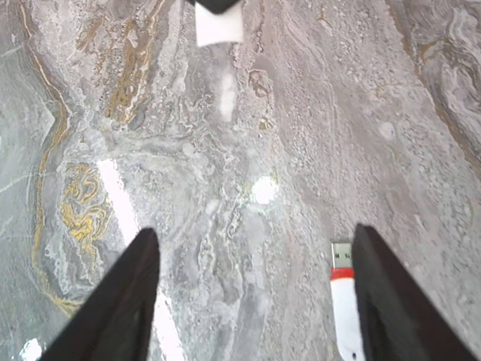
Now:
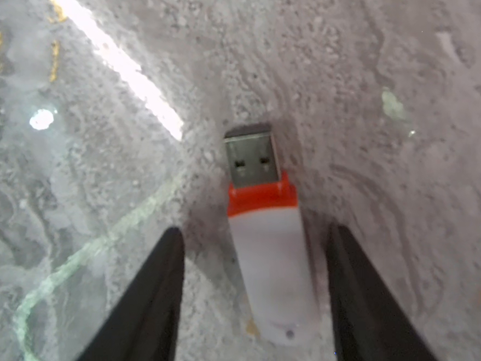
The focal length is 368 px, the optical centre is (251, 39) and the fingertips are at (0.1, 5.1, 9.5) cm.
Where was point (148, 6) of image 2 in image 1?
[307, 186]
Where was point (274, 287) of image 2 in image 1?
[348, 325]
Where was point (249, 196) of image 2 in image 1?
[340, 271]
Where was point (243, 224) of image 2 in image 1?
[336, 285]
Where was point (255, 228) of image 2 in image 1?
[341, 289]
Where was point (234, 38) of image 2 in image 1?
[337, 203]
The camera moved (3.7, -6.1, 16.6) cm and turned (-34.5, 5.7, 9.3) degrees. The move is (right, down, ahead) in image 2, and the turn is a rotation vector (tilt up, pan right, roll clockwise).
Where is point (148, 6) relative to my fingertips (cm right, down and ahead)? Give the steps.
In image 1: (307, 186)
Lens distortion: small
Corrected for the turn = (307, 186) rotated by (34.5, -5.7, -9.3) degrees = (271, -51)
Disparity in x = 271 - 148 = 123 px
Pixels from centre = 271 - 251 = 20 px
Depth = (focal length × move right - pixels from centre × move ahead) / disparity = (368 × 3.7 - 20 × 16.6) / 123 = (1361.6 - 332) / 123 = 1029.6 / 123 = 8.4 cm
Right of the camera = (x - centre x) × depth / focal length = (148 - 251) × 8.4 / 368 = -2.4 cm
Down from the camera = (y - centre y) × depth / focal length = (6 - 39) × 8.4 / 368 = -0.8 cm
From the fingertips = (right, down, depth) - fingertips = (-2.4, -0.8, 8.4) - (0.1, 5.1, 9.5) = (-2.5, -5.9, -1.1) cm
Would the fingertips close on that exact spot? no
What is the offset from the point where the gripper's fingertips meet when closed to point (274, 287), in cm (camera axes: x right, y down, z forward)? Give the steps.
In image 1: (348, 325)
Lens distortion: small
Corrected for the turn = (348, 325) rotated by (34.5, -5.7, -9.3) degrees = (313, 47)
Disparity in y = 47 - 287 = -240 px
Pixels from centre = 47 - 39 = 8 px
Depth = (focal length × move down - pixels from centre × move ahead) / disparity = (368 × (-6.1) - 8 × 16.6) / (-240) = (-2244.8 - 132.8) / (-240) = -2377.6 / (-240) = 9.9 cm
Right of the camera ≈ 0.6 cm
Down from the camera ≈ 6.2 cm
From the fingertips = (right, down, depth) - fingertips = (0.6, 6.2, 9.9) - (0.1, 5.1, 9.5) = (0.5, 1.1, 0.4) cm
Would the fingertips close on that exact spot? maybe
